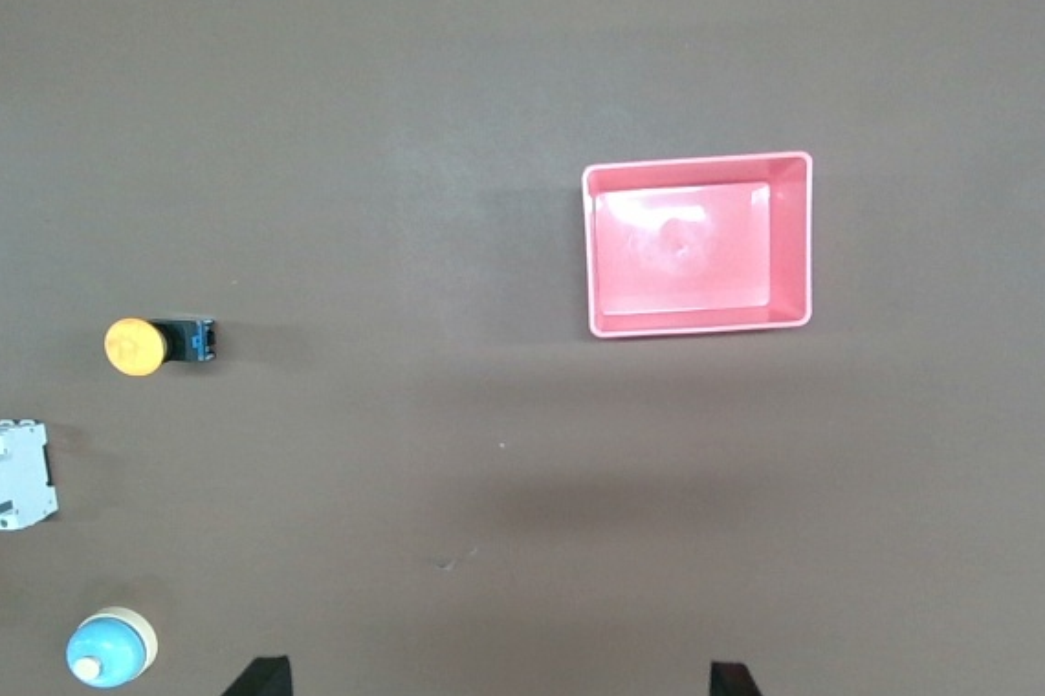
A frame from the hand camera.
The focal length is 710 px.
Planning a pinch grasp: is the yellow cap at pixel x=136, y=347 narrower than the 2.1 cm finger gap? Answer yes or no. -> No
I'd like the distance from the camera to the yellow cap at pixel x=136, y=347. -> 46.7 cm
